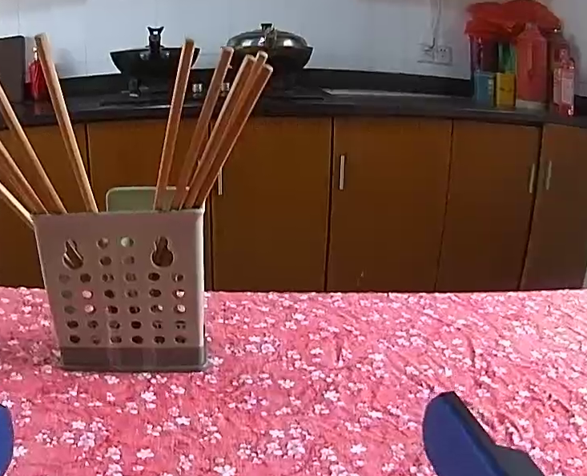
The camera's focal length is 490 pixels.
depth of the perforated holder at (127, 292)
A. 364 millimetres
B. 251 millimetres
A.
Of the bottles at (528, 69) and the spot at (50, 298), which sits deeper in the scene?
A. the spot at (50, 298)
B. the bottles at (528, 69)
B.
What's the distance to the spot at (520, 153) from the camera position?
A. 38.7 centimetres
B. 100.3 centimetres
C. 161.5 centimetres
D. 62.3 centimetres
C.
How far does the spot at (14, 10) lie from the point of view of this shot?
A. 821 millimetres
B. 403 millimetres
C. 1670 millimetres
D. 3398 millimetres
C.
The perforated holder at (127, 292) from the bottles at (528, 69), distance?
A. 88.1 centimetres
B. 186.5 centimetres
B.
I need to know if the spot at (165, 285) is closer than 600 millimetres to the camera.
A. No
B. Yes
B.
